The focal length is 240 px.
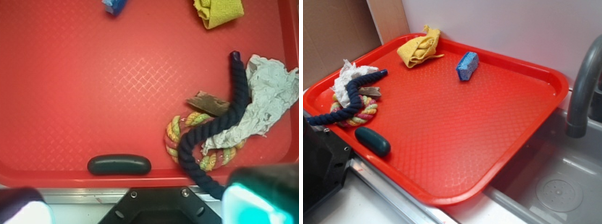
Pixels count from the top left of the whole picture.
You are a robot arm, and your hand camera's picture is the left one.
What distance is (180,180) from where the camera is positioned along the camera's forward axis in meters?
0.276

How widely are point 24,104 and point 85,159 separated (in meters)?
0.102

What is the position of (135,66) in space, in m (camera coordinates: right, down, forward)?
(-0.017, -0.057, 0.300)

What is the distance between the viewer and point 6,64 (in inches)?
11.42

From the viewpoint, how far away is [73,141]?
0.934 ft

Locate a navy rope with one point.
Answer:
[213,131]

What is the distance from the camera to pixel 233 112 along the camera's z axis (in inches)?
10.70

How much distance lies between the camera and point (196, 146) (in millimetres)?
286

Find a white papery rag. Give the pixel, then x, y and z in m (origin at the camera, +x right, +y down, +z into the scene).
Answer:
[268,101], at (0.140, -0.013, 0.283)

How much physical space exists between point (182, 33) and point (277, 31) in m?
0.127

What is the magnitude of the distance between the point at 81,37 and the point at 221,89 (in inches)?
7.38

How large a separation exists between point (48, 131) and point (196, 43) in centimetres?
21.5

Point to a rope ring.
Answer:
(172, 132)

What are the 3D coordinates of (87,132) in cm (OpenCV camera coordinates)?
(-7.5, 2.5, 28.7)

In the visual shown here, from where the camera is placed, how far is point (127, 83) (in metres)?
0.297

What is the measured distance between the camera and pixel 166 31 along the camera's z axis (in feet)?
1.007

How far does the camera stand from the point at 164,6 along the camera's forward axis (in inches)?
12.24
